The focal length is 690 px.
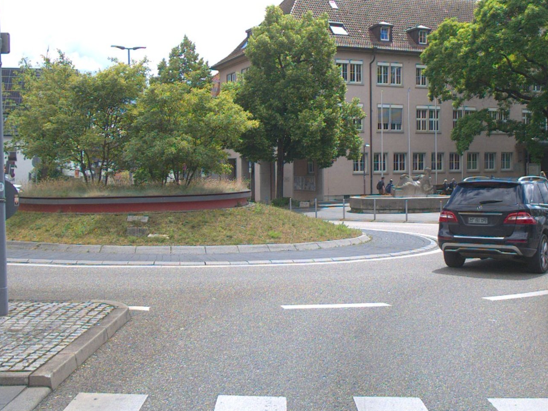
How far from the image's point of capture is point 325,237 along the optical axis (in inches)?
718

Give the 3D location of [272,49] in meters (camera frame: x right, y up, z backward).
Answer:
(-0.11, 9.17, -42.17)

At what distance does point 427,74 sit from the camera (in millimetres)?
48347

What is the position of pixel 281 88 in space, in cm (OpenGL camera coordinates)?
(44, 684, -4203)

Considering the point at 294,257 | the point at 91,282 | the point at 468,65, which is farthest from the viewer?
the point at 468,65

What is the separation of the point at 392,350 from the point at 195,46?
204ft

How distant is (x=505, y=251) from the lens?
12.3 metres

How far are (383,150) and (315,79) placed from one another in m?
10.3

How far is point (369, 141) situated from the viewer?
5538 centimetres

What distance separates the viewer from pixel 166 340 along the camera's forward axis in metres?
6.85

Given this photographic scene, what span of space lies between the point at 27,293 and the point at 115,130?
34.8ft

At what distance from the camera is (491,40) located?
1581 inches

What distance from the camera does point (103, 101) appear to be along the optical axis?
19.7 metres

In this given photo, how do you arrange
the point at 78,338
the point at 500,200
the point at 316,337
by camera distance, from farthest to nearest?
the point at 500,200, the point at 316,337, the point at 78,338

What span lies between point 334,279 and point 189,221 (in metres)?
6.57

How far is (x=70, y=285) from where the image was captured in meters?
10.7

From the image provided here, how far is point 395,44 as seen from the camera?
2234 inches

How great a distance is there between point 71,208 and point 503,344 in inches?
525

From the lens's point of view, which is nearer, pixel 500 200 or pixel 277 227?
pixel 500 200

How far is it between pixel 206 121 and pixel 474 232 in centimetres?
844

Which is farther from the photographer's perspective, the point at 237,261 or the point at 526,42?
the point at 526,42

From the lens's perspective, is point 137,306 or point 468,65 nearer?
point 137,306

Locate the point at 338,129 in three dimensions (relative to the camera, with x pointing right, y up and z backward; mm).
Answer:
(3952, 4451, -42077)
